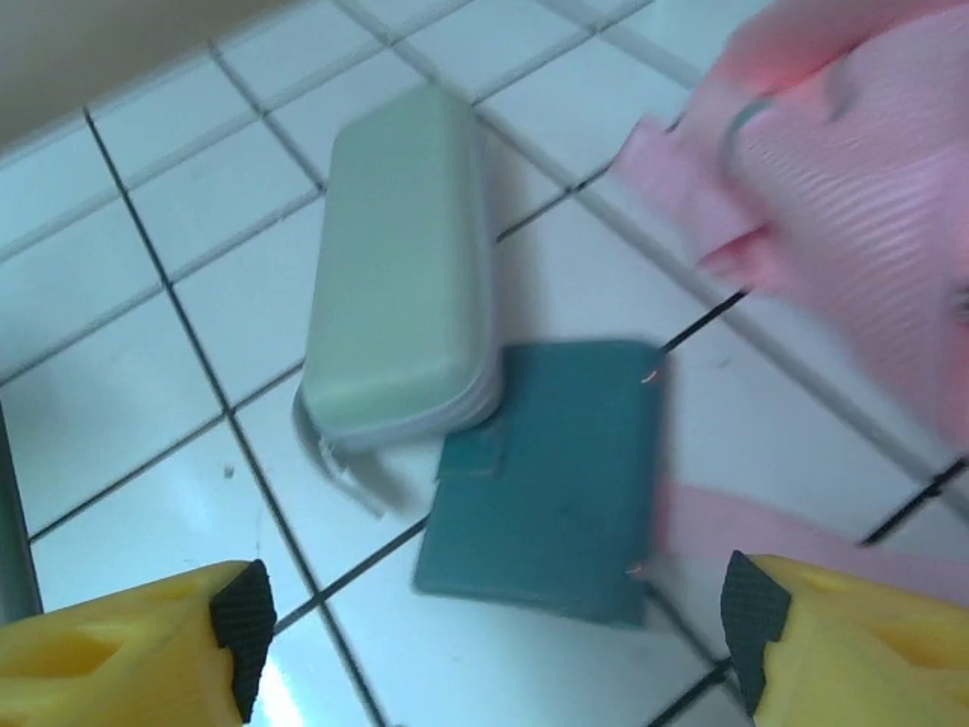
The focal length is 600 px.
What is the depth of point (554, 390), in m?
0.230
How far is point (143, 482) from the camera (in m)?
0.261
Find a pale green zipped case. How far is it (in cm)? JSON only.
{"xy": [401, 287], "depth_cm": 23.1}
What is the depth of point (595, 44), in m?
0.362
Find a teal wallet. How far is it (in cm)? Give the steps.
Location: (551, 477)
Endpoints: (527, 606), (556, 344)
Apparent size = √((556 - 527)² + (606 - 344)²) = 264 px
Actual size ≈ 10.0 cm
Distance from the camera = focal length × actual size / apparent size = 600 × 10.0 / 264 = 22.7 cm
